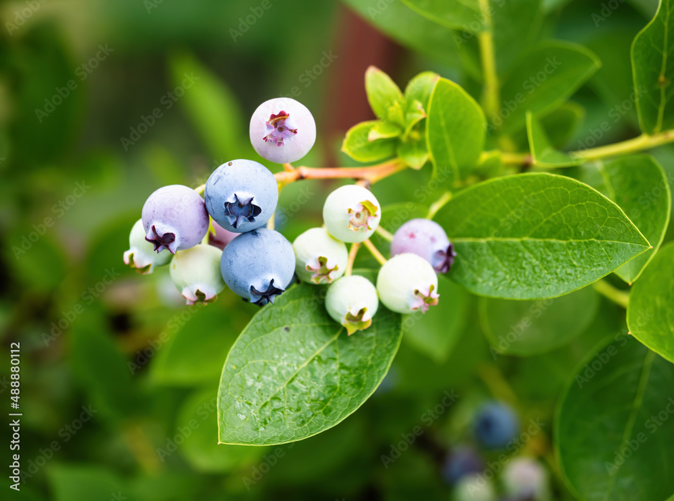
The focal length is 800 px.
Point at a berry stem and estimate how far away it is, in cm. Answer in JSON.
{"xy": [340, 172], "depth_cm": 15.0}
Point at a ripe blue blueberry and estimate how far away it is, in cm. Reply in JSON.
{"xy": [258, 265], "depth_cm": 13.5}
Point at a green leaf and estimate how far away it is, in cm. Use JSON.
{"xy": [536, 236], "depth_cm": 14.5}
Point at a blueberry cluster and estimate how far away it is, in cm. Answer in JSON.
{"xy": [264, 251], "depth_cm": 13.5}
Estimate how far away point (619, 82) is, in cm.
22.0
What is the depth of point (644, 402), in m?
0.174
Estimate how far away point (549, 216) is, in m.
0.143
